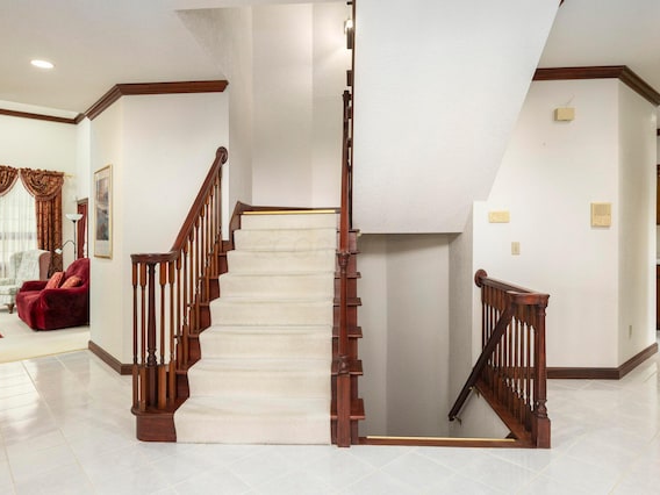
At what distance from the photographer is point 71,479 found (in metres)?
2.09

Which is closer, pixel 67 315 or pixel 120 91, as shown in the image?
pixel 120 91

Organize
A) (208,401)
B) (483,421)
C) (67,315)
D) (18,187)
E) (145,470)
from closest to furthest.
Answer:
(145,470) → (208,401) → (483,421) → (67,315) → (18,187)

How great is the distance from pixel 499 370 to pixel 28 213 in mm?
8741

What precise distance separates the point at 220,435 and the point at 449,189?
8.59ft

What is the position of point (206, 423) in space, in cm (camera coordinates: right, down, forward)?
(-74, 106, 246)

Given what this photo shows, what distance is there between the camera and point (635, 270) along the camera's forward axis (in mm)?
4160

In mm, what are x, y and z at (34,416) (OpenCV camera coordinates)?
(-2081, 1190, 2869)

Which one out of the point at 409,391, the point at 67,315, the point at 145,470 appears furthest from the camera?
the point at 67,315

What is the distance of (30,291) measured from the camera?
21.3 ft

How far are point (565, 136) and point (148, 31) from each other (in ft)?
11.9

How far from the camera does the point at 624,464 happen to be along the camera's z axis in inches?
90.2

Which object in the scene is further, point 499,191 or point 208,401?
point 499,191

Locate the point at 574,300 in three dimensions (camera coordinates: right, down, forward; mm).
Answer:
(2292, 496, 3880)

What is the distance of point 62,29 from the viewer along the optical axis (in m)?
2.80

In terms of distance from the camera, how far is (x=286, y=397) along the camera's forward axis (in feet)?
8.87

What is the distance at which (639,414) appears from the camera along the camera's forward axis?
3010mm

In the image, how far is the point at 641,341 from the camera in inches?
171

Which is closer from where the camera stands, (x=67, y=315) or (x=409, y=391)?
(x=409, y=391)

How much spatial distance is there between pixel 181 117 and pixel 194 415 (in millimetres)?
2728

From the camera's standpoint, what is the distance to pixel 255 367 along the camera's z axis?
9.16 ft

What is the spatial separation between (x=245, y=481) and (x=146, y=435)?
0.81 metres

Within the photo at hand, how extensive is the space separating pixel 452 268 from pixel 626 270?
1.62 meters
